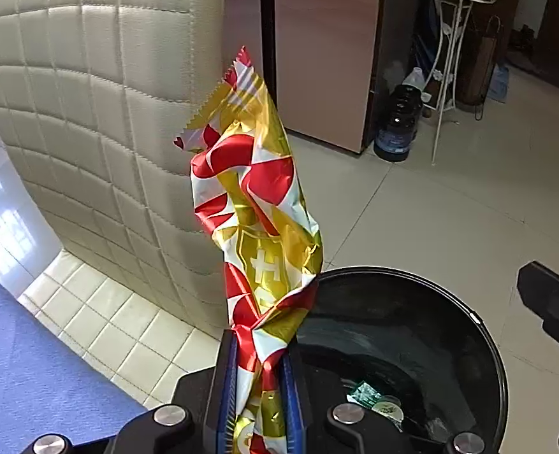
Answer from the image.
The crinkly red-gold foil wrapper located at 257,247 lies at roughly 0.110 m from the camera.
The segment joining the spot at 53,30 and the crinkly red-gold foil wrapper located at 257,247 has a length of 0.337 m.
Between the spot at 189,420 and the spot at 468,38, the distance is 1.964 m.
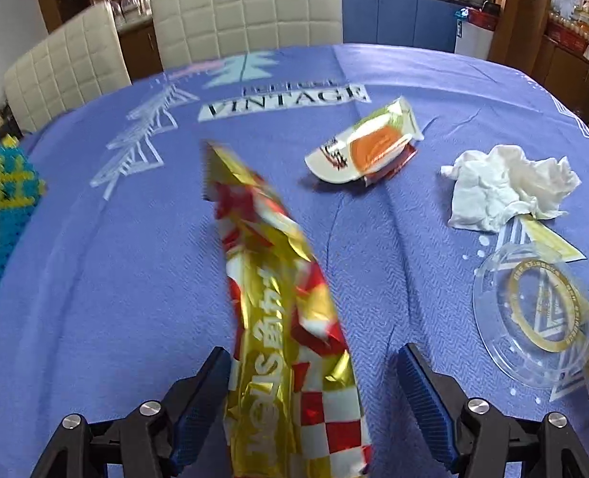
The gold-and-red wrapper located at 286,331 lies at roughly 0.108 m from the camera.
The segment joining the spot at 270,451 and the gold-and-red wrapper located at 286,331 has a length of 0.047 m.
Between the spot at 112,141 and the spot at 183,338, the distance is 0.260 m.
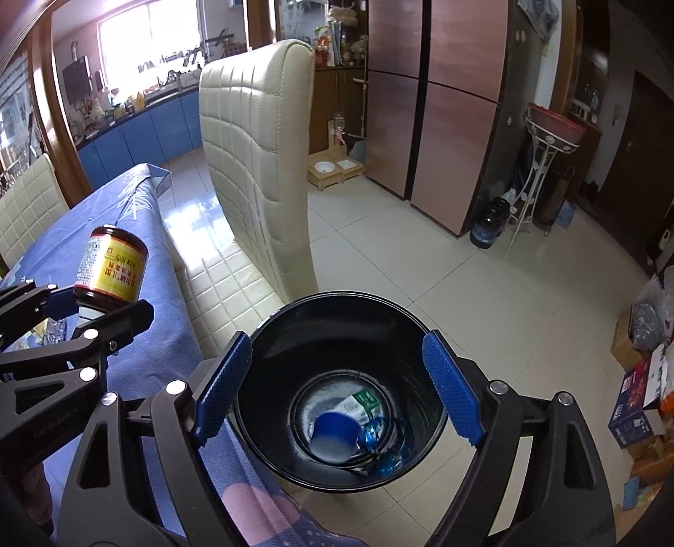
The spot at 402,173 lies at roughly 1.467 m from the camera.
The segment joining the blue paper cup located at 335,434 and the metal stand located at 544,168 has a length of 1.526 m.
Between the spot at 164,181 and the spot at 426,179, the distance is 1.265 m.
